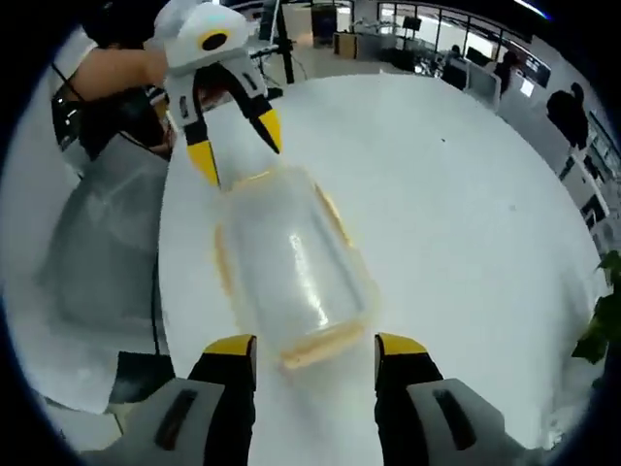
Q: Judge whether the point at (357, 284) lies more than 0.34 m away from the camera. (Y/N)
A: N.
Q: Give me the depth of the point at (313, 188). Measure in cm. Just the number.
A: 29.5
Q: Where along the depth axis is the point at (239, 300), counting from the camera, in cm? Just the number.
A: 22.3
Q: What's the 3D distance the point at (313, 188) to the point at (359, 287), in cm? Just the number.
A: 15.7
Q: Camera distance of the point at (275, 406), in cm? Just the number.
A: 16.2
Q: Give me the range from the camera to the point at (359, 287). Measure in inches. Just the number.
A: 8.7
